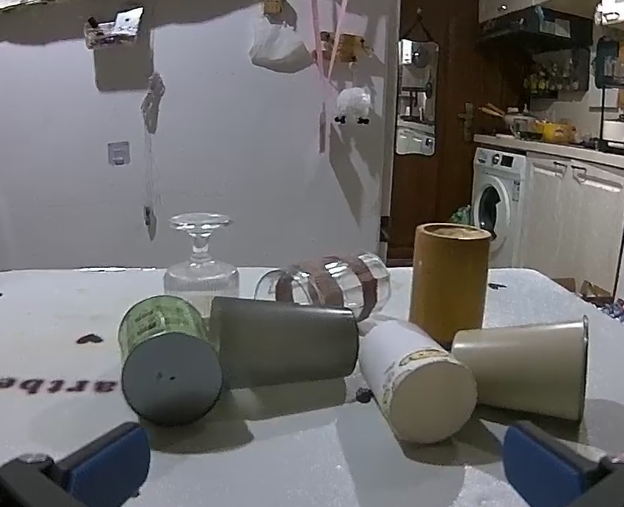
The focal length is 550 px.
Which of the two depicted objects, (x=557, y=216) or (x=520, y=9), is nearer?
(x=557, y=216)

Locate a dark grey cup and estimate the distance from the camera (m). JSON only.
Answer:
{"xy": [282, 343], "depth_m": 0.394}

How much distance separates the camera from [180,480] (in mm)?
298

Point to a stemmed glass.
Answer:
[200,258]

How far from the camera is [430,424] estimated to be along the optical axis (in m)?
0.335

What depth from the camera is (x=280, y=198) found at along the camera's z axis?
129.9cm

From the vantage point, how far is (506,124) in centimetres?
306.2

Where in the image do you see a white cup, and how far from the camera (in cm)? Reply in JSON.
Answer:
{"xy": [418, 381], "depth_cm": 32.7}

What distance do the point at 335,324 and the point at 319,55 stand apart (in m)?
0.951

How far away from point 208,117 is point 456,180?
241.1cm

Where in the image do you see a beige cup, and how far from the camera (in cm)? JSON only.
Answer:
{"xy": [528, 365], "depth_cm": 35.3}

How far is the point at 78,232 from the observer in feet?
4.158

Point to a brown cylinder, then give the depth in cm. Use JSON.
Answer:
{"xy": [448, 281], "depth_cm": 44.2}

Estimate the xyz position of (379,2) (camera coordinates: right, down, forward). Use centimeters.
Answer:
(15.6, -60.0, 119.6)

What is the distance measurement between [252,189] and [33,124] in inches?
22.70

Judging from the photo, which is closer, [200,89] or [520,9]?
[200,89]

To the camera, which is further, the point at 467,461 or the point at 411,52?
the point at 411,52

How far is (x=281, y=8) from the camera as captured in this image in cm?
118.2

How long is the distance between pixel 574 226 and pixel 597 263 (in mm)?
235

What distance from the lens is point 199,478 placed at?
302mm

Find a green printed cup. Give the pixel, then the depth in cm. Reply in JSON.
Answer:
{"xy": [169, 360], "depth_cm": 34.5}

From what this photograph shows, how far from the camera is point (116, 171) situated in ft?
4.088

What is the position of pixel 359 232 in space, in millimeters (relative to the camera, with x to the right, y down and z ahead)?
(116, -51, 1337)
